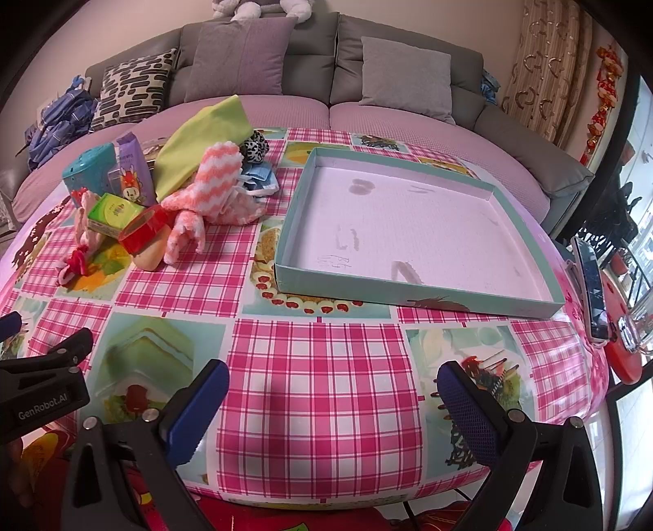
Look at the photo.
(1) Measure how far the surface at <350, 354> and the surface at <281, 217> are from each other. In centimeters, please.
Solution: Going straight from the surface at <350, 354> to the surface at <281, 217> covers 16.0 centimeters.
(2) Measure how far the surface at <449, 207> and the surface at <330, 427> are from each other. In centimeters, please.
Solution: Going straight from the surface at <449, 207> to the surface at <330, 427> covers 29.9 centimeters.
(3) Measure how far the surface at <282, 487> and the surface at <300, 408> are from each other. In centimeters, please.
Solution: Going straight from the surface at <282, 487> to the surface at <300, 408> covers 5.0 centimeters.
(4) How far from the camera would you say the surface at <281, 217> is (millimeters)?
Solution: In camera coordinates, the surface at <281, 217> has a depth of 250 millimeters.
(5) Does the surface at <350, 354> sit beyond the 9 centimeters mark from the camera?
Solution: Yes
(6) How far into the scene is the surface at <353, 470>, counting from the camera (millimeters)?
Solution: The range from the camera to the surface at <353, 470> is 114 millimeters.
